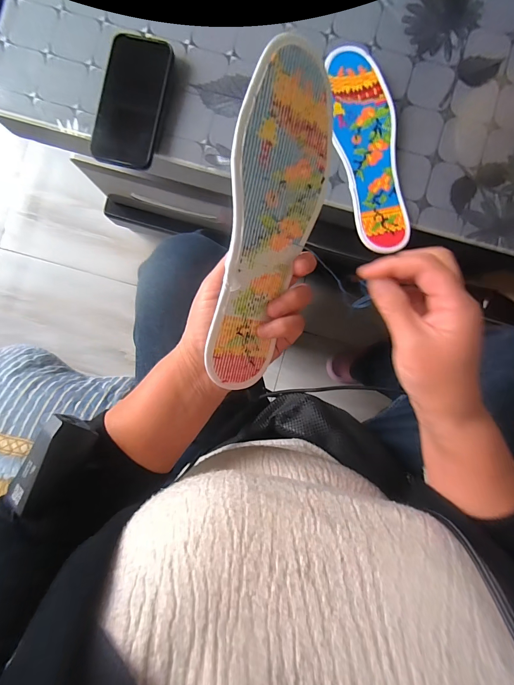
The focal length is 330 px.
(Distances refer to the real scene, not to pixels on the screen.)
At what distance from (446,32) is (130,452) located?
59.1cm

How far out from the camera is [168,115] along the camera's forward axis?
0.401m

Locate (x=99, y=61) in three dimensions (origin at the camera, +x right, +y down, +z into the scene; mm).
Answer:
(-190, -339, 400)

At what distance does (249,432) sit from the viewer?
42.0 centimetres

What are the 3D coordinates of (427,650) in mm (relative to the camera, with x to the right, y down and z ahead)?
(83, 151, 163)

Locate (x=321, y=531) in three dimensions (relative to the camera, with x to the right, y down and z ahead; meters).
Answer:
(0.038, 0.112, 0.196)

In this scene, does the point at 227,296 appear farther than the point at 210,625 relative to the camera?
Yes

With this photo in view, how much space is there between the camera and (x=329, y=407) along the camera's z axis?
16.82 inches

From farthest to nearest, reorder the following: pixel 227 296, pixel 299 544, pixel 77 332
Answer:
1. pixel 77 332
2. pixel 227 296
3. pixel 299 544

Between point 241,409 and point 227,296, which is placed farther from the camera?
point 241,409

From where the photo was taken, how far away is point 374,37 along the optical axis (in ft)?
1.329

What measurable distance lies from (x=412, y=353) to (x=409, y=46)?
0.412m

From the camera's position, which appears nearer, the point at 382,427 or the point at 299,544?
the point at 299,544

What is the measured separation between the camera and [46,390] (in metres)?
0.542

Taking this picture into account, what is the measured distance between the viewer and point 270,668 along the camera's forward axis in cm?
14.8

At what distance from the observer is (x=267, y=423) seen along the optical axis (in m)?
0.425

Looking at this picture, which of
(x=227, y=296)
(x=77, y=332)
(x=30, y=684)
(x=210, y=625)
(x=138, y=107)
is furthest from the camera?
(x=77, y=332)

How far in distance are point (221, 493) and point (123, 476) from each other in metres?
0.106

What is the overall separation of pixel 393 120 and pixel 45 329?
948mm

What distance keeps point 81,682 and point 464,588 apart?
0.193 metres

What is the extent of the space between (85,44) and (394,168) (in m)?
0.406

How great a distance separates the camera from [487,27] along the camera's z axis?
15.98 inches

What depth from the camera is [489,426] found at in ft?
0.812
